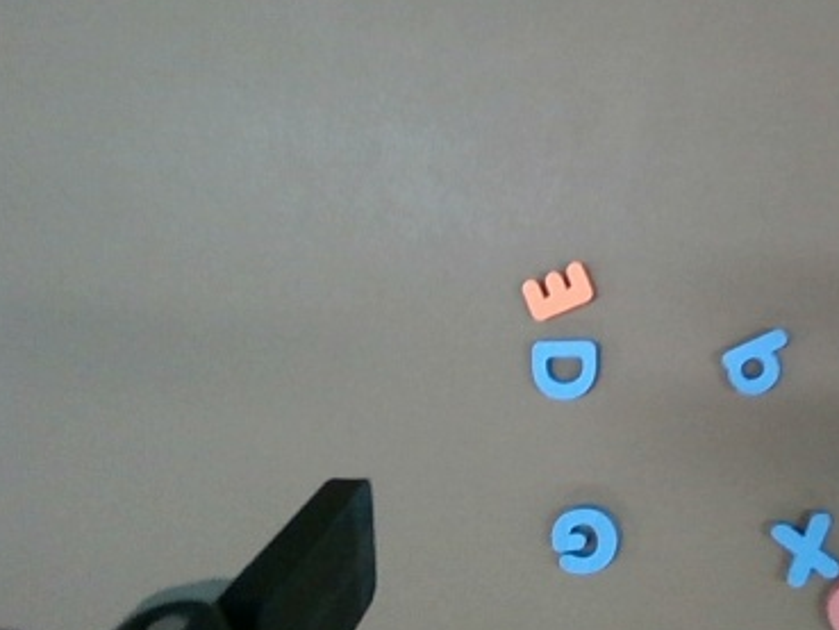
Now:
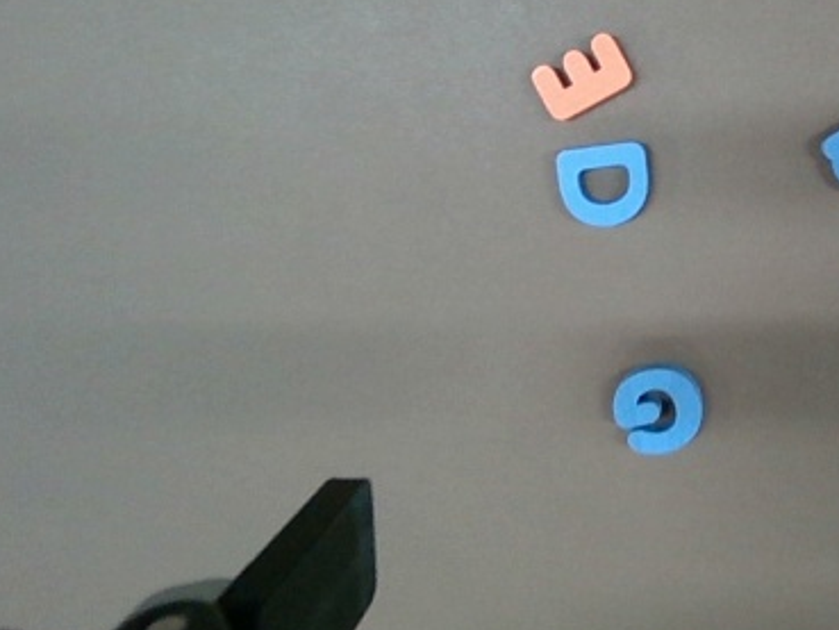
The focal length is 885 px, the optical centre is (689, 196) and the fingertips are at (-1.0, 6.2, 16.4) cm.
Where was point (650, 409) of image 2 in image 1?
[579, 538]
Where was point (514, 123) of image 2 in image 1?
[504, 318]
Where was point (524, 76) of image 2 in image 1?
[515, 285]
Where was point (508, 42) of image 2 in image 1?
[505, 258]
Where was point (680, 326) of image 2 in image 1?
[608, 478]
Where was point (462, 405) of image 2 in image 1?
[438, 523]
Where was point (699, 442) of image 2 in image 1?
[612, 567]
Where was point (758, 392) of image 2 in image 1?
[660, 534]
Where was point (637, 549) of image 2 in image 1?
out of view
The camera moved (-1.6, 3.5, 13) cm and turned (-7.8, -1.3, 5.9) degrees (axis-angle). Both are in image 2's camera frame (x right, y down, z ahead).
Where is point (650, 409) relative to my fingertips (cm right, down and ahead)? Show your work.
Match in image 1: (579, 538)
Lens distortion: small, but the parallax is too slight for a reliable depth
Estimated depth: about 31.9 cm
Right of the camera = (x - centre x) * depth / focal length = (650 - 689) * 31.9 / 885 = -1.4 cm
Down from the camera = (y - centre y) * depth / focal length = (409 - 196) * 31.9 / 885 = 7.7 cm
Offset = (right, down, depth) - fingertips = (-1.4, 7.7, 31.9) - (-1.0, 6.2, 16.4) = (-0.4, 1.5, 15.5) cm
If I closed now, would that point be between the fingertips? no
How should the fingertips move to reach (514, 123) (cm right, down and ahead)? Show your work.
Match in image 1: (504, 318)
Lens distortion: small
Without the rotation = (504, 318) rotated by (7.8, 1.3, -5.9) degrees = (534, 214)
Disparity in y = 214 - 123 = 91 px
Pixels from centre = 214 - 196 = 18 px
Depth = (focal length * move down - pixels from centre * move ahead) / disparity = (885 * 3.5 - 18 * 13) / 91 = (3097.5 - 234) / 91 = 2863.5 / 91 = 31.5 cm
Right of the camera = (x - centre x) * depth / focal length = (514 - 689) * 31.5 / 885 = -6.2 cm
Down from the camera = (y - centre y) * depth / focal length = (123 - 196) * 31.5 / 885 = -2.6 cm
Offset = (right, down, depth) - fingertips = (-6.2, -2.6, 31.5) - (-1.0, 6.2, 16.4) = (-5.2, -8.8, 15.1) cm
If I closed now, would that point be between the fingertips? no
